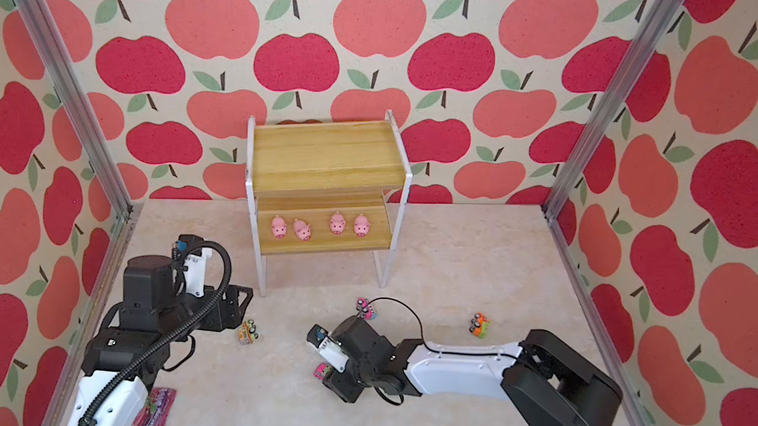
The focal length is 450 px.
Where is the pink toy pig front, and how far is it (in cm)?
(361, 224), 95.0 cm
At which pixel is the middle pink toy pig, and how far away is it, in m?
(302, 230), 0.936 m
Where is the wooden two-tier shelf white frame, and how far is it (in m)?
(315, 187), 0.802 m
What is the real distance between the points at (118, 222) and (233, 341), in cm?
55.7
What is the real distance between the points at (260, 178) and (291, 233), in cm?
16.9
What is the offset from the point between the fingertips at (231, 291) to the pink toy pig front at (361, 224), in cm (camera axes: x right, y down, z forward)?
24.2, -12.6, 17.9
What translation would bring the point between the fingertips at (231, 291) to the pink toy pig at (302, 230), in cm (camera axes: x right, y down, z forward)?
11.8, -11.2, 16.5
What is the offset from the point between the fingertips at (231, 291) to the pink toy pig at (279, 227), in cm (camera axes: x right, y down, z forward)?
6.8, -11.9, 17.2
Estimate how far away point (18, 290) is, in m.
0.84
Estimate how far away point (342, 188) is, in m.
0.81
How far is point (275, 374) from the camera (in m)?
0.93
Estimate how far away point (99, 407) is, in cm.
47.0
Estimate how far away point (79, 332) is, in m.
1.05
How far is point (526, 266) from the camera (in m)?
1.12
